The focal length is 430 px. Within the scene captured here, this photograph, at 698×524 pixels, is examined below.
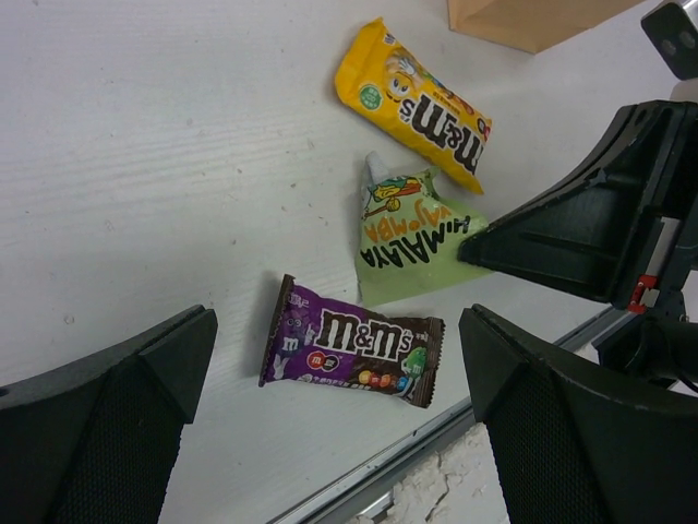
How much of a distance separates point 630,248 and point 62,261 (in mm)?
275

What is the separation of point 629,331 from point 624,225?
30.6cm

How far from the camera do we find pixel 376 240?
26.6 centimetres

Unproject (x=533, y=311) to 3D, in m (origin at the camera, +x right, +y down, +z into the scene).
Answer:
(0.161, 0.042, 0.383)

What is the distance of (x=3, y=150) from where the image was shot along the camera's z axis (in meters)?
0.183

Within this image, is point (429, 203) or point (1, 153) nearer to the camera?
point (1, 153)

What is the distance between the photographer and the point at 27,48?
0.188 meters

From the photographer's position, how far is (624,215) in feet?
0.708

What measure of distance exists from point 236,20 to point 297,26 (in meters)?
0.038

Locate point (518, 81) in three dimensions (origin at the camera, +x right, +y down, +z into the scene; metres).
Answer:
(0.143, -0.162, 0.372)

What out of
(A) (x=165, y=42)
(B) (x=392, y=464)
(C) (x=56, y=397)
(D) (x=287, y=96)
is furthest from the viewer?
(B) (x=392, y=464)

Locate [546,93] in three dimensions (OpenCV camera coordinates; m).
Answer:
(0.178, -0.161, 0.394)

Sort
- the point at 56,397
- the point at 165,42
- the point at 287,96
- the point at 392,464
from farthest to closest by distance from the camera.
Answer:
the point at 392,464
the point at 287,96
the point at 165,42
the point at 56,397

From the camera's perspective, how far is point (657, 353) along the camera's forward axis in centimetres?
44.5

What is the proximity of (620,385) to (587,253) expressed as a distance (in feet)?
0.572

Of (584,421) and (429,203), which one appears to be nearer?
(584,421)

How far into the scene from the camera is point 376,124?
28.3cm

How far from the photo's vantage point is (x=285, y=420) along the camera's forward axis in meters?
0.254

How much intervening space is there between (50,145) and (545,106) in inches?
15.21

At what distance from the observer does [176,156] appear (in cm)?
22.1

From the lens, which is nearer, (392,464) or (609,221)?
(609,221)

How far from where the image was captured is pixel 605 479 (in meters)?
0.068

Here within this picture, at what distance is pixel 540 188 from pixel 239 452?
13.00 inches
